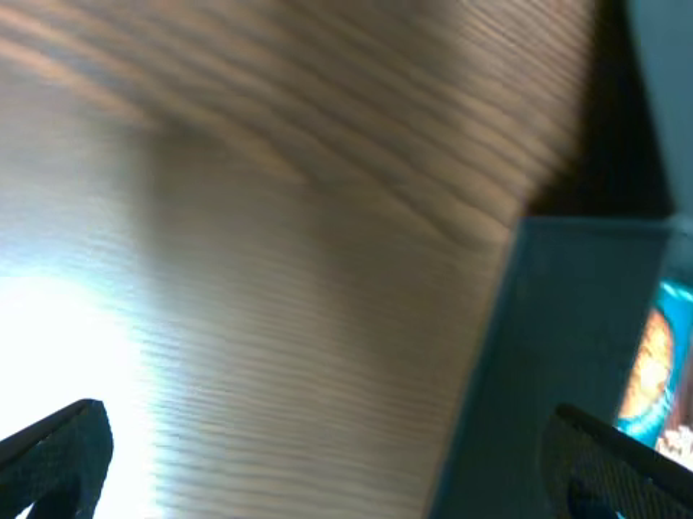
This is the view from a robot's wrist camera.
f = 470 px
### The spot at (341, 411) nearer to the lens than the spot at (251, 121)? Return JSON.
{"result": false}

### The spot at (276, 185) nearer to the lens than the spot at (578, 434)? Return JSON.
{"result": false}

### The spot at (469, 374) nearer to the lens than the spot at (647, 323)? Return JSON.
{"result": false}

